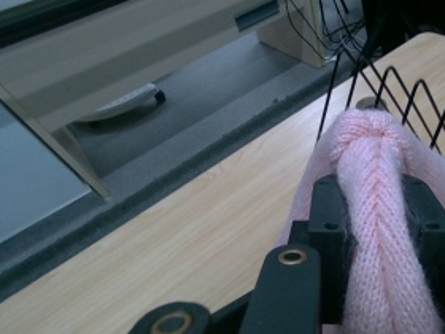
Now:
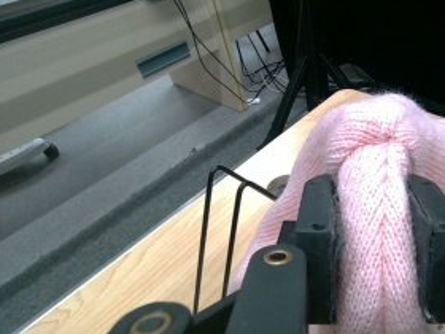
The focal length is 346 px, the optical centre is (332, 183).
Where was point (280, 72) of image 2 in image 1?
[358, 32]
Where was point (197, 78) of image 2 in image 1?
[282, 36]
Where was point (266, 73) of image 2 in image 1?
[344, 33]
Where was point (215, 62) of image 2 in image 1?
[300, 19]
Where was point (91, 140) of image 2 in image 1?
[190, 88]
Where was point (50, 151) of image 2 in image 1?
[159, 96]
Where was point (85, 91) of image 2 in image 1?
[193, 40]
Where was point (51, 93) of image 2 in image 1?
[169, 41]
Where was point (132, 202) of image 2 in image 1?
[224, 142]
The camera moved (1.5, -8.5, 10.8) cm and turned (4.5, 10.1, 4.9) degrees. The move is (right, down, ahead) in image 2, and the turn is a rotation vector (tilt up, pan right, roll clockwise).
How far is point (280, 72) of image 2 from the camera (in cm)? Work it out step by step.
Match in image 1: (358, 32)
Lens distortion: small
With the camera's turn undone = (358, 32) rotated by (-4.5, -10.1, -4.9) degrees = (285, 64)
Disparity in y = 64 - 72 = -8 px, too small to triangulate
Depth by eye: about 188.9 cm
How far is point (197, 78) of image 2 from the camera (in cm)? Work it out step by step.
Match in image 1: (282, 36)
Lens distortion: small
With the camera's turn undone = (282, 36) rotated by (-4.5, -10.1, -4.9) degrees = (208, 69)
Disparity in x = 208 - 197 = 11 px
Pixels from centre = 208 - 332 = -124 px
Depth = (focal length * move right - pixels from centre * move ahead) / disparity = (346 * 1.5 - (-124) * 10.8) / 11 = (519 - (-1339.2)) / 11 = 1858.2 / 11 = 168.9 cm
